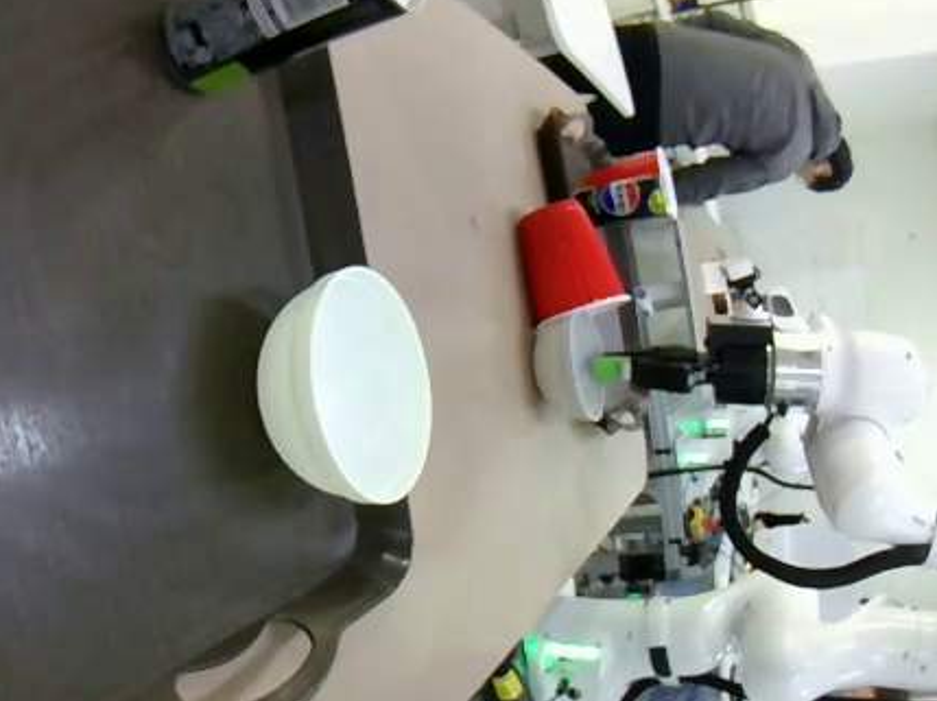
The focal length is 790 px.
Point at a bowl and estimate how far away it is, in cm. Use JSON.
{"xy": [341, 372], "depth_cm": 34.6}
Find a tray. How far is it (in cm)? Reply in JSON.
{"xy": [88, 232], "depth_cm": 28.7}
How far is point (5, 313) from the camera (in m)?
0.25
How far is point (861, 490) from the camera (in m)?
0.67
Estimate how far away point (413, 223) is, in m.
0.55
